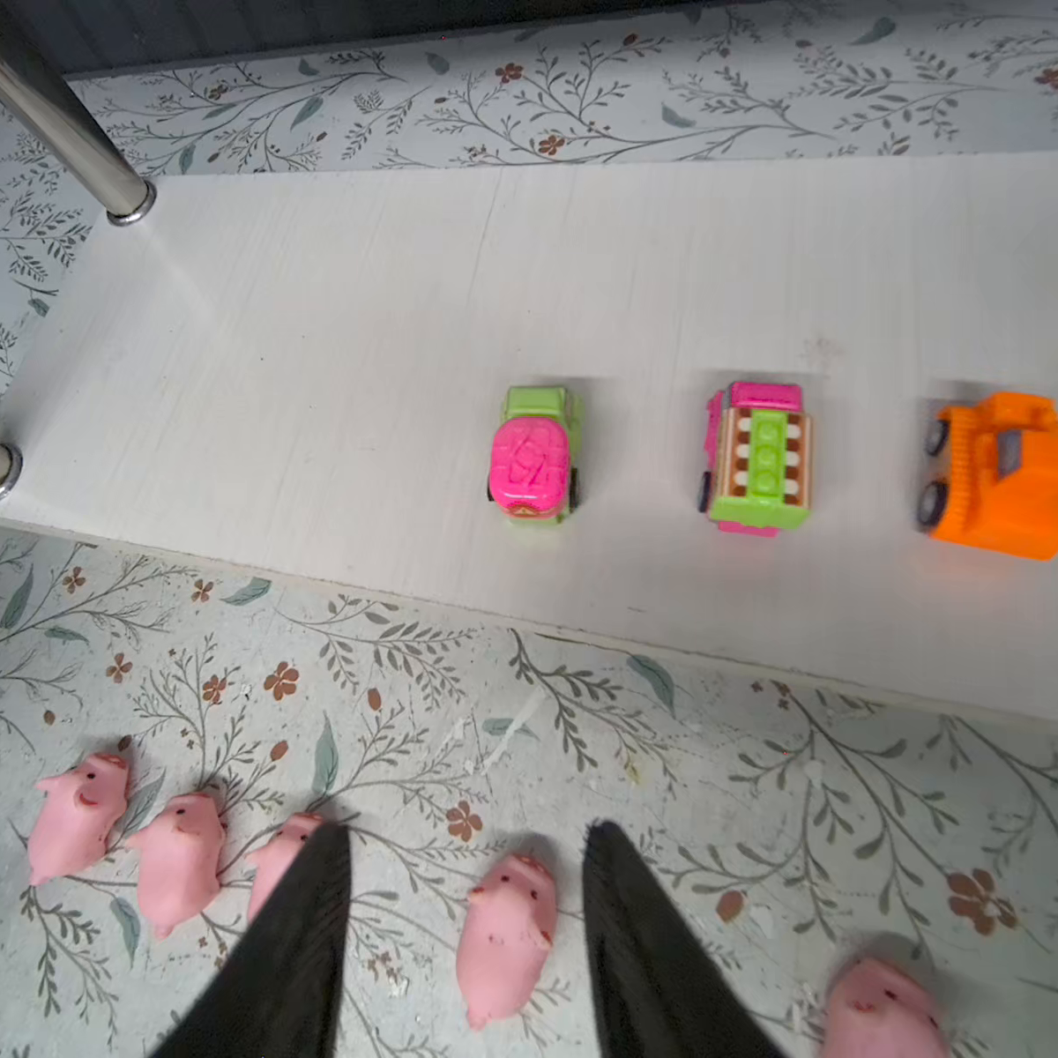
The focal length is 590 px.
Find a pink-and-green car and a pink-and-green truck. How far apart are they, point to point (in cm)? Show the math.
Pink-and-green car: pixel (535, 459), depth: about 18.4 cm
Pink-and-green truck: pixel (757, 459), depth: about 16.8 cm
Offset in the image plane: about 6.2 cm
Depth offset = 18.4 - 16.8 = 1.6 cm
Straight-line distance = sqrt(offset in the image plane^2 + depth offset^2) = sqrt(6.2^2 + 1.6^2) = 6.4 cm
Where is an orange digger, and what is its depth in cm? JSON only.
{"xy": [1000, 477], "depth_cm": 15.9}
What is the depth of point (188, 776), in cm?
27.6
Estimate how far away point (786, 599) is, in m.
0.185
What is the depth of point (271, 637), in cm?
29.3
